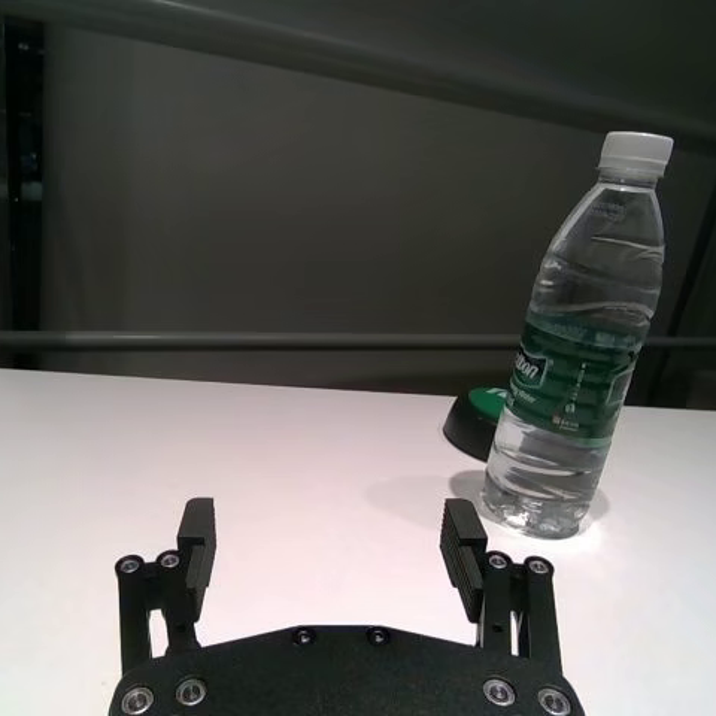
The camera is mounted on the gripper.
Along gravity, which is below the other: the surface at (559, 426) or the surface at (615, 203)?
The surface at (559, 426).

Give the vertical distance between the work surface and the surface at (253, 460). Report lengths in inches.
0.0 inches.

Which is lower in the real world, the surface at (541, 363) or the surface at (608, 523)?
The surface at (608, 523).

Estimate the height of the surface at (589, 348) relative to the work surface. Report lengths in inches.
4.5 inches.

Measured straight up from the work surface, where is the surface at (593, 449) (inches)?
2.4 inches.

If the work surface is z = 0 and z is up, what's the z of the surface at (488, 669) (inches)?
4.1 inches.

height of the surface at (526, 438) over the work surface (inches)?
2.2 inches.

